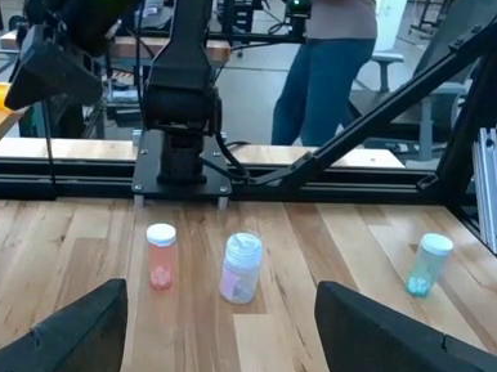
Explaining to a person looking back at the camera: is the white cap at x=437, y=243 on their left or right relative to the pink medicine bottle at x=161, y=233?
left
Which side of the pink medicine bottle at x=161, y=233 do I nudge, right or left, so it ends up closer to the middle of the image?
left
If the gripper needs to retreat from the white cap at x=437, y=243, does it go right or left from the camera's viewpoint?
left
